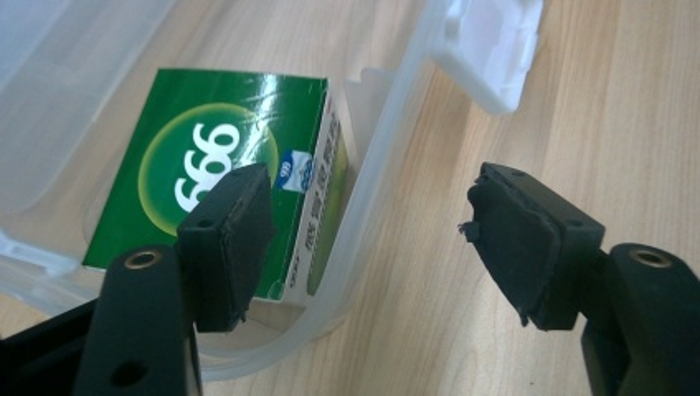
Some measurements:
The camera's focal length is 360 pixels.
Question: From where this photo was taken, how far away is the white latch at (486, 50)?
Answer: 13.2 cm.

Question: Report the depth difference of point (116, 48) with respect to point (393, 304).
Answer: 8.3 cm.

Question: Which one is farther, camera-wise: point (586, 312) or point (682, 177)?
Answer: Point (682, 177).

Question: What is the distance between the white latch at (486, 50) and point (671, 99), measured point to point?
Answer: 15.1 cm.

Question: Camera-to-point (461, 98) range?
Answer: 22.0 cm.

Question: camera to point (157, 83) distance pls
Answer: 14.7 cm.

